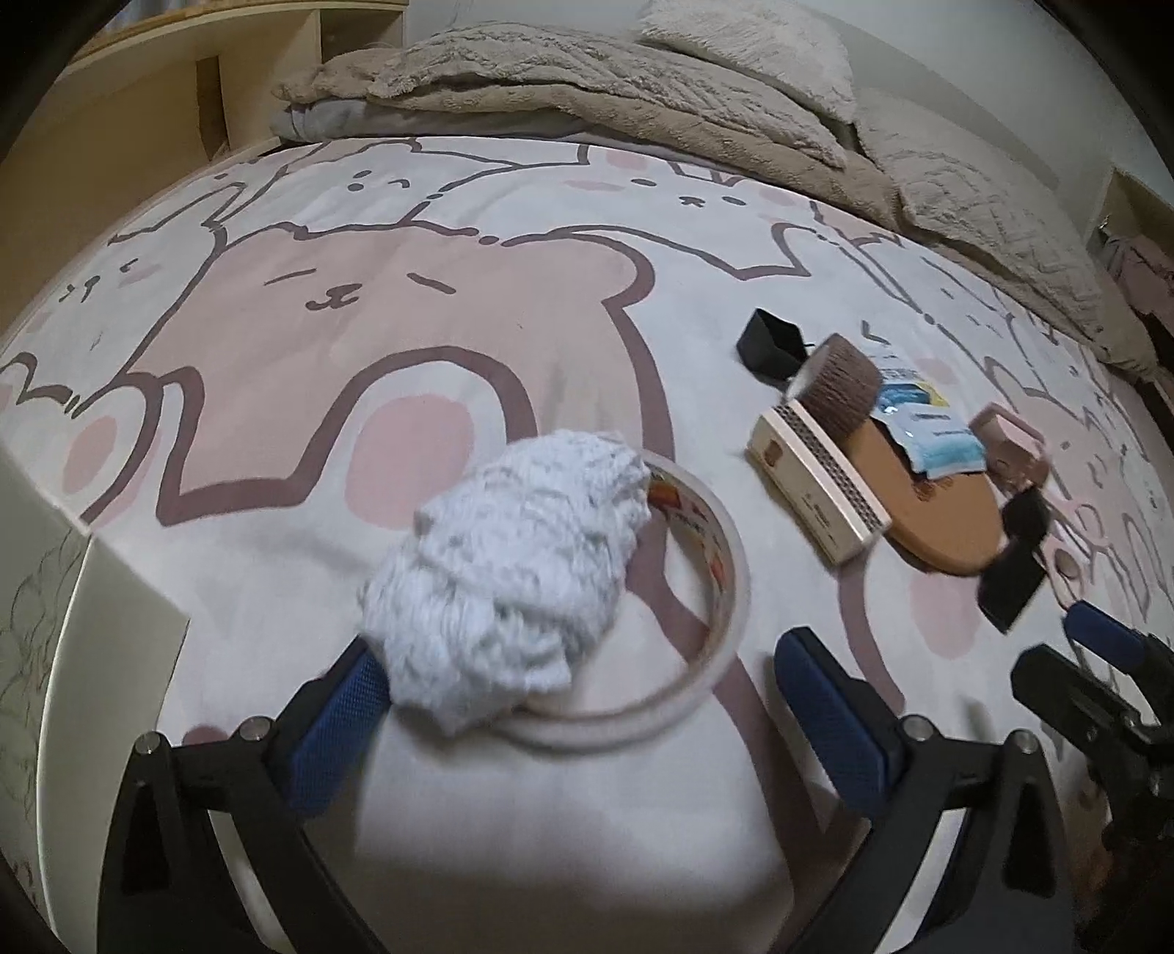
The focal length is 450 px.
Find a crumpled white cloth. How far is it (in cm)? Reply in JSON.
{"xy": [513, 581], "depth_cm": 7.8}
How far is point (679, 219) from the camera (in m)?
0.290
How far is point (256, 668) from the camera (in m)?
0.093
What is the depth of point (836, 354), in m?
0.137
